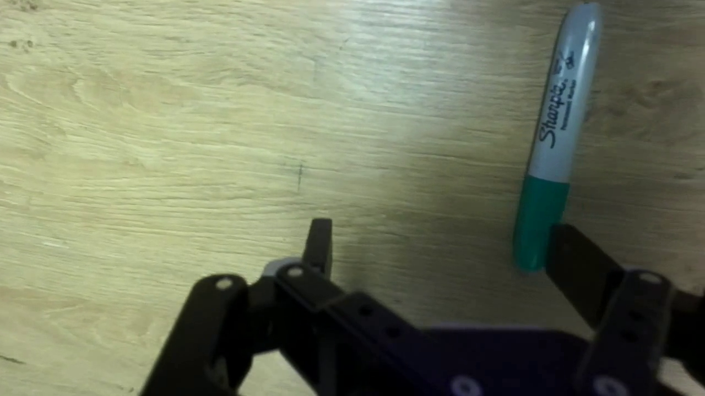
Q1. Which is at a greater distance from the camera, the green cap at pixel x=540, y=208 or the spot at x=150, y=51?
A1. the spot at x=150, y=51

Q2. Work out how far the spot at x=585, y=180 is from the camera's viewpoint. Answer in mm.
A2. about 220 mm

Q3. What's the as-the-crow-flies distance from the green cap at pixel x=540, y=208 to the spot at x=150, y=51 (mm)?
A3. about 237 mm

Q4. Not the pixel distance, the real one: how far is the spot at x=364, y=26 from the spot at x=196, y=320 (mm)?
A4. about 177 mm

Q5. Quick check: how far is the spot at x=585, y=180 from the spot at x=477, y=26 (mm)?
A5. about 102 mm

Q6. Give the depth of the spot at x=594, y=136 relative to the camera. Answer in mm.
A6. about 214 mm

